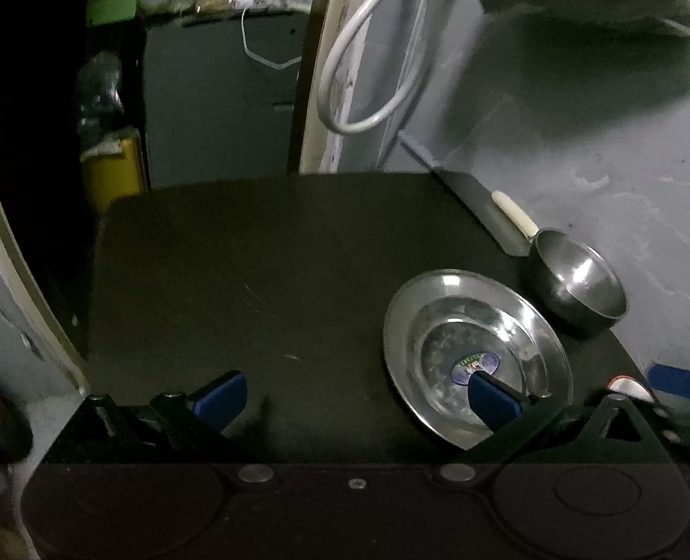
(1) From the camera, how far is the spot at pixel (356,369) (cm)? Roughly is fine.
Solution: Looks like 22 centimetres.
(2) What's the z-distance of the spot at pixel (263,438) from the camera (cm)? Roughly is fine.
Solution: Looks like 18 centimetres.
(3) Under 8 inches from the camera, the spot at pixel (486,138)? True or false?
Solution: false
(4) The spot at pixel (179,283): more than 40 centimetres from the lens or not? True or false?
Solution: false
